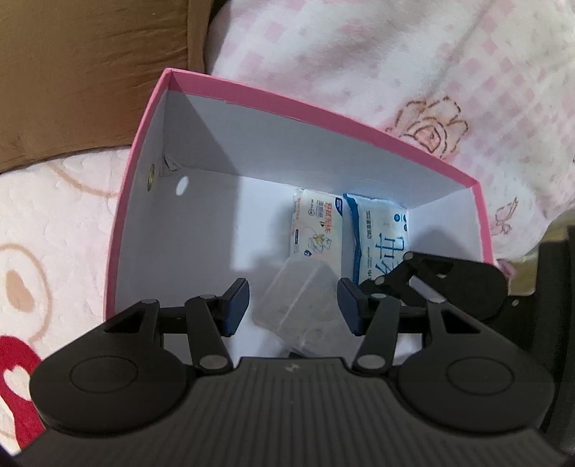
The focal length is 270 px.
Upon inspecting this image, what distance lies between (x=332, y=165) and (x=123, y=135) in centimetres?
16.6

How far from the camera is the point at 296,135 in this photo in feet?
0.548

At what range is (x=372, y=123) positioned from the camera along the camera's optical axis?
0.195 meters

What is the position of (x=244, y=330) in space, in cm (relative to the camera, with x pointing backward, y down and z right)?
(-19.5, 8.4, -3.6)

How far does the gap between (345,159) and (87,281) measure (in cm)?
21.4

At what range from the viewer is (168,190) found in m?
0.196

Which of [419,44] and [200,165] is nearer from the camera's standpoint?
[419,44]

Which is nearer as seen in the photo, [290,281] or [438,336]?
[438,336]

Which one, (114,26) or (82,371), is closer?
(82,371)

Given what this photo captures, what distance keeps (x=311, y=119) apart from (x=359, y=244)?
12.7 centimetres

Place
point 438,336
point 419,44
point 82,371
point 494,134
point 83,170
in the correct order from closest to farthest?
point 82,371
point 438,336
point 419,44
point 83,170
point 494,134

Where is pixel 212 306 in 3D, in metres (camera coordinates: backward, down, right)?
(-0.103, 0.035, -0.032)

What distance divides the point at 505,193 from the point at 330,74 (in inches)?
10.78

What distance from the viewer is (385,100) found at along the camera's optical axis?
183 millimetres

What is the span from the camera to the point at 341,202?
0.239m

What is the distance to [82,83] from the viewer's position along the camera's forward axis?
0.373 feet

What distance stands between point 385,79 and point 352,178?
0.289 ft

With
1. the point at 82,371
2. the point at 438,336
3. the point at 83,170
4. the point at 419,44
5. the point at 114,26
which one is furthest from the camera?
the point at 83,170

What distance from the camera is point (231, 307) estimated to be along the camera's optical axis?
0.354 ft

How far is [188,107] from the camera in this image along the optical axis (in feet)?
0.443

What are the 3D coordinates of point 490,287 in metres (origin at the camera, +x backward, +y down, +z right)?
(-0.137, 0.043, 0.132)

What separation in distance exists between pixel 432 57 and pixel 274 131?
133mm

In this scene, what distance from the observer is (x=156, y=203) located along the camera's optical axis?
188 mm
